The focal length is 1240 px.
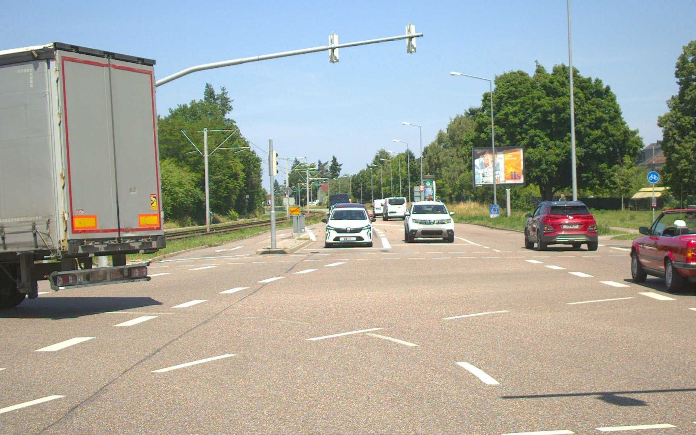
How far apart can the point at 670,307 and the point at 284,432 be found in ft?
34.9

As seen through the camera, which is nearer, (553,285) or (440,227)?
(553,285)

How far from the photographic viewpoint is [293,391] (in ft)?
33.3

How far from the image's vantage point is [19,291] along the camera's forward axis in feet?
65.5

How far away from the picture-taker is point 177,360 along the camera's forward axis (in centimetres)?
1225

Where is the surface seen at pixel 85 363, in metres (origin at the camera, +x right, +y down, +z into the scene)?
(-2.54, 1.46, 12.14)

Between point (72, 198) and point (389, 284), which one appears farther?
point (389, 284)

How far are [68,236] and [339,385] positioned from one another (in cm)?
789

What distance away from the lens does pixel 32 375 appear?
37.7 feet

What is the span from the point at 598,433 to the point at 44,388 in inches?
190

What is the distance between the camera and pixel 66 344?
14.1 meters

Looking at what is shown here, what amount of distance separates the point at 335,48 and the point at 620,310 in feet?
67.3

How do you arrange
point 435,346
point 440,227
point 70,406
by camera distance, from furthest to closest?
point 440,227 → point 435,346 → point 70,406

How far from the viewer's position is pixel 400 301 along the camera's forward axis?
63.4ft

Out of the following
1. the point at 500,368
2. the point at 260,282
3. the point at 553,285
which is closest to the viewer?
the point at 500,368

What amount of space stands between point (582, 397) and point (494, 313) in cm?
746

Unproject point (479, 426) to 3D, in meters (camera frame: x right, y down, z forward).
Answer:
(0.91, 1.44, 8.45)

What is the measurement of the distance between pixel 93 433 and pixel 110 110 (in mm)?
9776

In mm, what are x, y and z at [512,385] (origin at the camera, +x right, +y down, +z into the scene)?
(1393, 1427, 10342)

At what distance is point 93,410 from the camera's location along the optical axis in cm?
941

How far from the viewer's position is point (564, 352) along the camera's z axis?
12523mm

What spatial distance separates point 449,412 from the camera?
9004mm

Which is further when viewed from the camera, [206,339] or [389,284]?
[389,284]
